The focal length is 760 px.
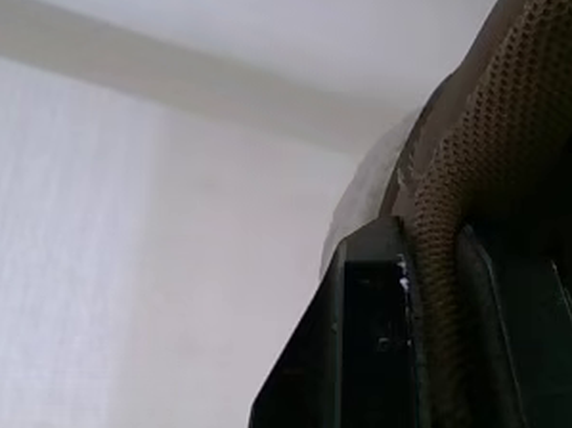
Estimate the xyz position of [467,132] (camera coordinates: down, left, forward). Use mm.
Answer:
(-9, -21, 85)

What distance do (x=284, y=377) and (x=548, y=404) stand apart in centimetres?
2.4

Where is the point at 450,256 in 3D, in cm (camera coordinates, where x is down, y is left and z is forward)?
(0.5, -1.9, 8.5)

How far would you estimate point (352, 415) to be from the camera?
6.5 centimetres

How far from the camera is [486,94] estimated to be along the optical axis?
85 mm

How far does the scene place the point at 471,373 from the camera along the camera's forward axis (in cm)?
7.5

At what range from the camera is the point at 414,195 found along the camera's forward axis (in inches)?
3.44

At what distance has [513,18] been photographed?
0.278 ft

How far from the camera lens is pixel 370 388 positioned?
0.066m

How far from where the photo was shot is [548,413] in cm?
6.4

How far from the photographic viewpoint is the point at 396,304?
7.4 cm

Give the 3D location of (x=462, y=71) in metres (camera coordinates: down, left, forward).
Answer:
(-0.017, -0.021, 0.090)

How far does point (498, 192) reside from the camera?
86mm
